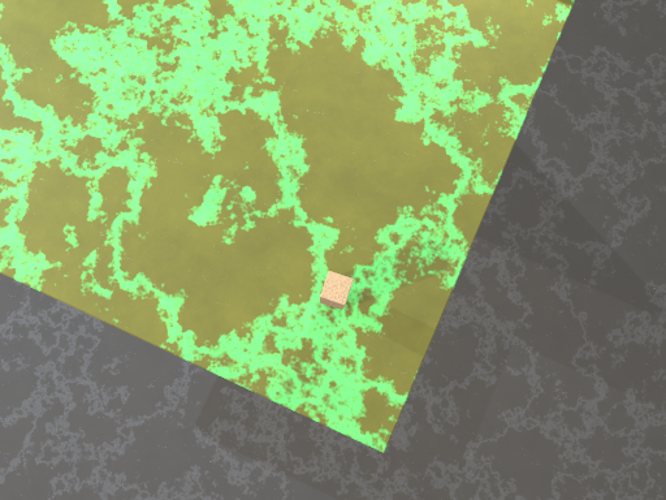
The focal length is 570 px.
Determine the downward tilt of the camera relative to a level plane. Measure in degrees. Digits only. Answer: 81
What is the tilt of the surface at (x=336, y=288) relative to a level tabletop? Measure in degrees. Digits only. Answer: 0
